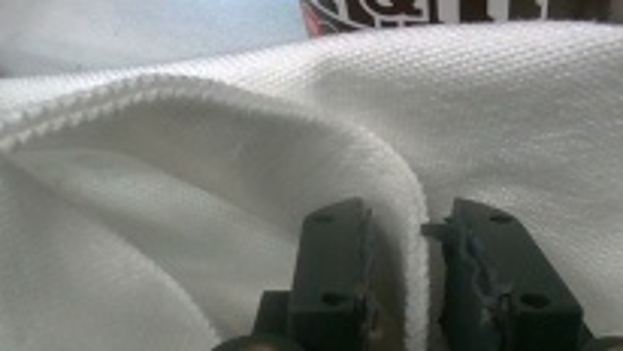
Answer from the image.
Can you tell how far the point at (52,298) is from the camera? ~106 mm
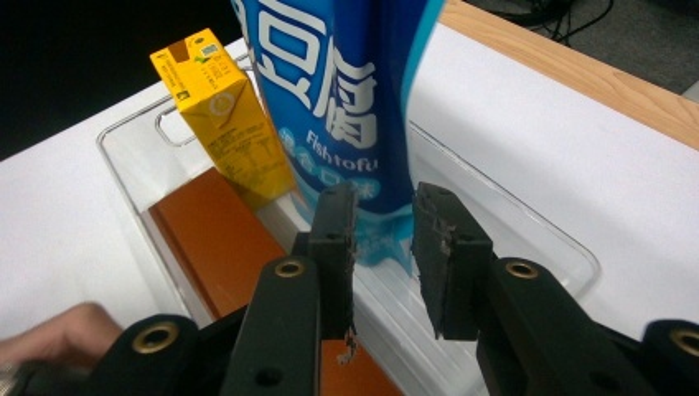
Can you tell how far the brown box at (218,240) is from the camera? ~199 mm
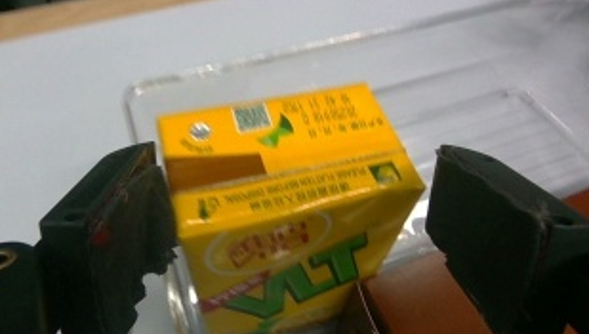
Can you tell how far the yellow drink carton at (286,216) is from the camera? ~100 mm
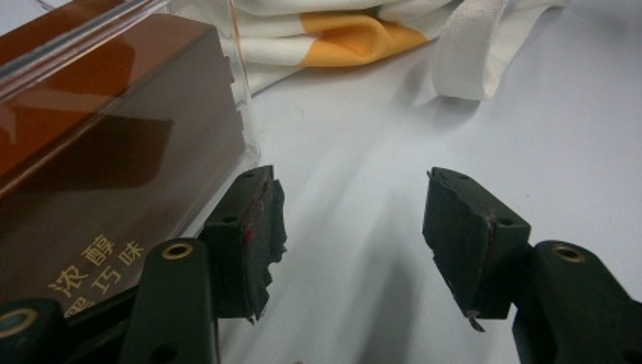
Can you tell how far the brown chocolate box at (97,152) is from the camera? ~75 mm
